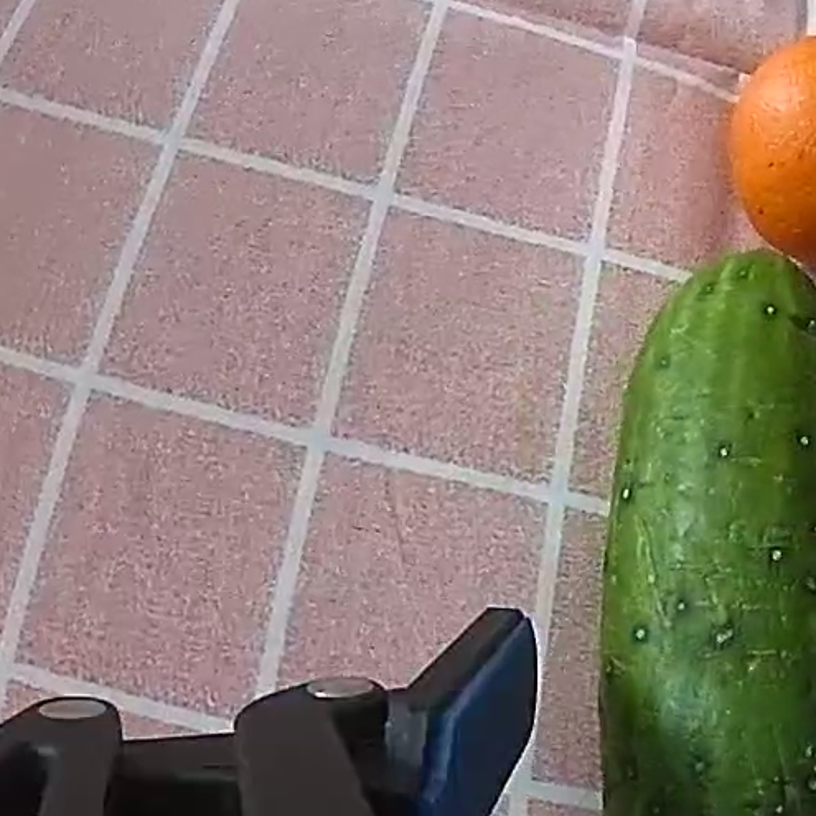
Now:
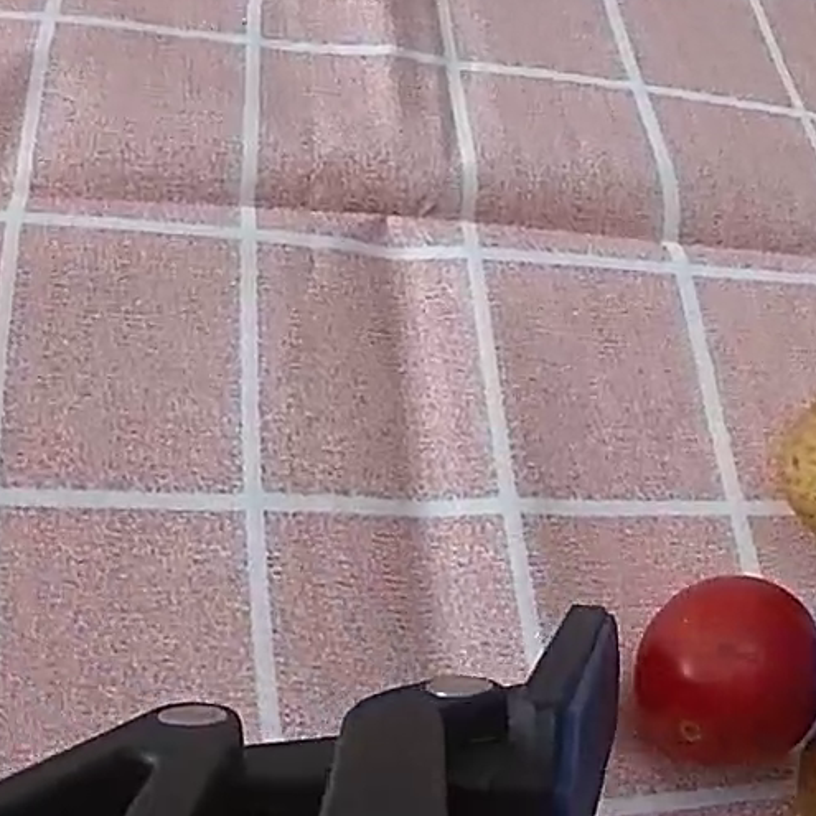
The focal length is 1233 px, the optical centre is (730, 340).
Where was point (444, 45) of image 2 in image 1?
out of view
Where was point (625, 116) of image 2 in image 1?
out of view
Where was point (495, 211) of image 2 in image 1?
out of view
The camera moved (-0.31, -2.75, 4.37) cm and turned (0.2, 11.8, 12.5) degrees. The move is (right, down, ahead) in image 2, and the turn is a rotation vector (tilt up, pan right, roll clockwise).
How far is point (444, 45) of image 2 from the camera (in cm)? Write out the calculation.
Match in image 1: out of view, so can't triangulate
Estimated depth ≈ 22.7 cm
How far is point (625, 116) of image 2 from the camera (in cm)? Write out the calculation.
Match in image 1: out of view, so can't triangulate
Estimated depth ≈ 23.6 cm
